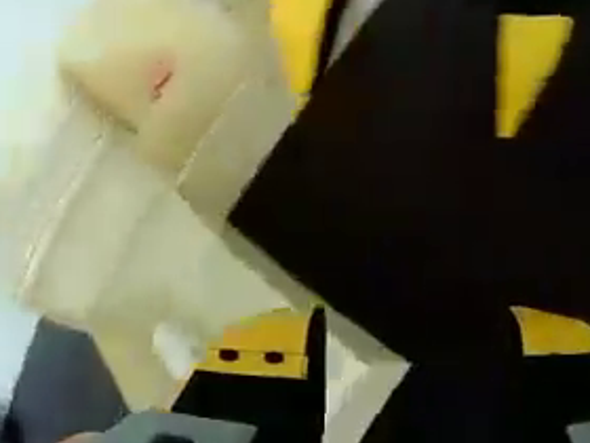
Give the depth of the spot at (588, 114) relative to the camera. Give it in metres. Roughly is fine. 0.19 metres
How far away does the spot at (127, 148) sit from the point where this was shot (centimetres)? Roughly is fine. 29 centimetres
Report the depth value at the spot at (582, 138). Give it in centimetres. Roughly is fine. 19 centimetres
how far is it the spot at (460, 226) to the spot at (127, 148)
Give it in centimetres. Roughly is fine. 22 centimetres
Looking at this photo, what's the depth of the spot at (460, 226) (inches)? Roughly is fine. 9 inches
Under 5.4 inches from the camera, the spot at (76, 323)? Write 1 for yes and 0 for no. 0
